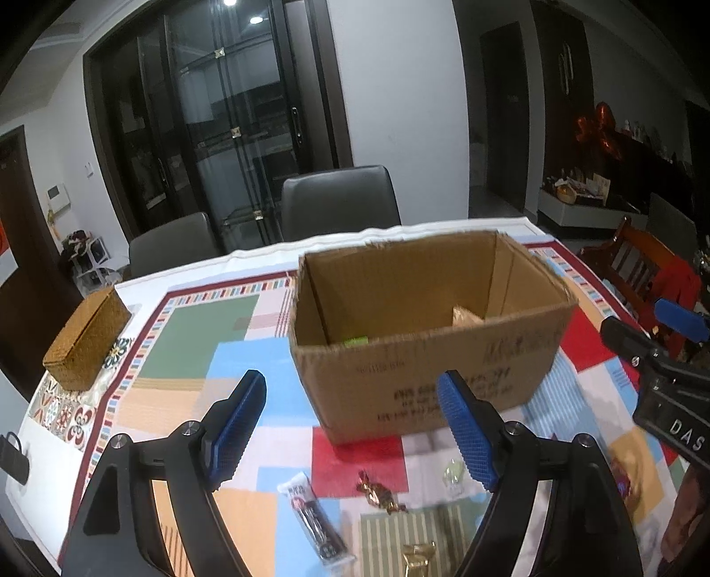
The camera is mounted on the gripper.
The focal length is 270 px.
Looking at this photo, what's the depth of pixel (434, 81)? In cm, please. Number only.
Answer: 93
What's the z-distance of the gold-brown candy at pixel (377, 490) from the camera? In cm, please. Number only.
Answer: 21
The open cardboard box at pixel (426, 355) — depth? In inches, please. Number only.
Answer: 7
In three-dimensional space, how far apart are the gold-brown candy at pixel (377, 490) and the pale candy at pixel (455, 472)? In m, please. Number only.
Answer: 0.08
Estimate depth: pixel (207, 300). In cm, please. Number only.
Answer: 53
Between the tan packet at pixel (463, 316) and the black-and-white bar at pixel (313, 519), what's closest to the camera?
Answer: black-and-white bar
